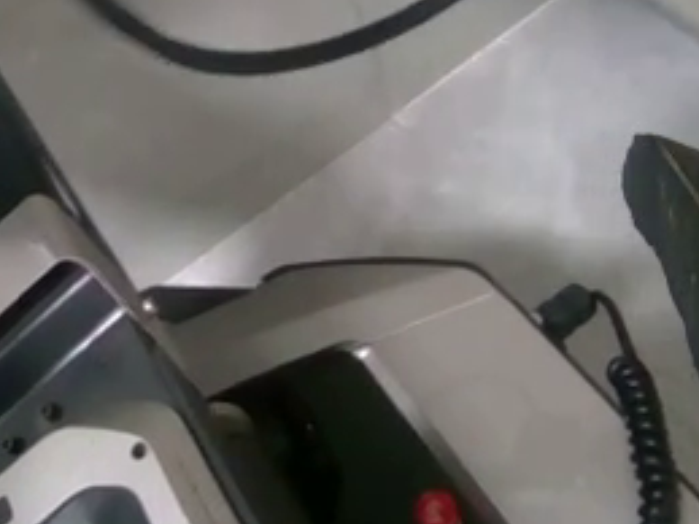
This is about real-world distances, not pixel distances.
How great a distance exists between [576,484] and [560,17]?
22.74 inches

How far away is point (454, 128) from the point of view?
3.061ft

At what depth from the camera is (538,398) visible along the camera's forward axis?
549 millimetres

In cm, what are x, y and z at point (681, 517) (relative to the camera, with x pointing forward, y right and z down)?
(50.8, 17.2, 13.3)

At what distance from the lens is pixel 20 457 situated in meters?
0.378

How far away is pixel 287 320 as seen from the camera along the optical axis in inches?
24.60

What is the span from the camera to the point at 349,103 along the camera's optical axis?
3.125ft

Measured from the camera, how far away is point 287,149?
37.98 inches

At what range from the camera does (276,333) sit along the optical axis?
2.021ft

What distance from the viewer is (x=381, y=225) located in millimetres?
955

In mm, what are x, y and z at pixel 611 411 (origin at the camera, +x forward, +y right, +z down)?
(534, 145, 83)

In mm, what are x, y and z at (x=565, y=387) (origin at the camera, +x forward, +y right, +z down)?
(548, 123, 72)

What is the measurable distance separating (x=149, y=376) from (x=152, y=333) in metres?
0.025

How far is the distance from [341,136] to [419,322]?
16.83 inches

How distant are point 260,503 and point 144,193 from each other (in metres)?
0.604

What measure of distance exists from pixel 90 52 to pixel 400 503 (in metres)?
0.472

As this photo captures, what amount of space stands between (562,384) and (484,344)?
52mm

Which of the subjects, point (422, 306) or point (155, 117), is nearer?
point (422, 306)

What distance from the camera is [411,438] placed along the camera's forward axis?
564mm
